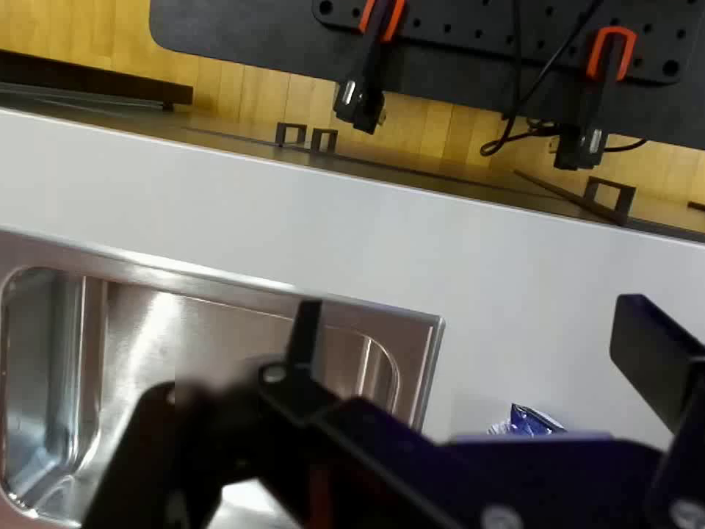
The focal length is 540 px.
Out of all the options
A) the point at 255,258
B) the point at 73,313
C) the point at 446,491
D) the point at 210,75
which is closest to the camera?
the point at 446,491

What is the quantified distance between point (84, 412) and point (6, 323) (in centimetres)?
15.8

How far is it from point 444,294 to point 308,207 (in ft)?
0.510

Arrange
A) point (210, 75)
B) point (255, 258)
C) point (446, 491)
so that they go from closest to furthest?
1. point (446, 491)
2. point (255, 258)
3. point (210, 75)

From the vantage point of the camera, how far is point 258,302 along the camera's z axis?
0.540 metres

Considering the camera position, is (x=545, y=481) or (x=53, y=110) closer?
(x=545, y=481)

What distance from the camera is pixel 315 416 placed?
95mm

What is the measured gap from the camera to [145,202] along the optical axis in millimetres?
541

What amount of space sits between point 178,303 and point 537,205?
1.352ft

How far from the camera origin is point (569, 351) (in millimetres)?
509

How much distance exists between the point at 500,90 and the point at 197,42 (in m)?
0.276

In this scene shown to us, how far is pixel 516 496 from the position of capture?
0.243 ft

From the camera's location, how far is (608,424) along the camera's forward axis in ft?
1.699

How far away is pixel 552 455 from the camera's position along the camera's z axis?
9.2 cm

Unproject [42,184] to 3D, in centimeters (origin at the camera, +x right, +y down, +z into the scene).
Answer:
(-31.2, -8.1, 55.3)

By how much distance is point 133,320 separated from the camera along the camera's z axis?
2.119ft

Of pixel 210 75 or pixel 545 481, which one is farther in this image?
pixel 210 75

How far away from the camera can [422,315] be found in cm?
51.8

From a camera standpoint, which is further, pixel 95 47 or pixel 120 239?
pixel 95 47

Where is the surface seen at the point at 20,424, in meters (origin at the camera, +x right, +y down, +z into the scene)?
(-0.387, 0.186, 0.638)

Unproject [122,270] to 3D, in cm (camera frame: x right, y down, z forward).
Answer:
(-23.4, 0.6, 55.5)

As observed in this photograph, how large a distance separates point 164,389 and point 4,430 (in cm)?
62.9

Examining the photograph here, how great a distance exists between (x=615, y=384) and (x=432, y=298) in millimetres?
193
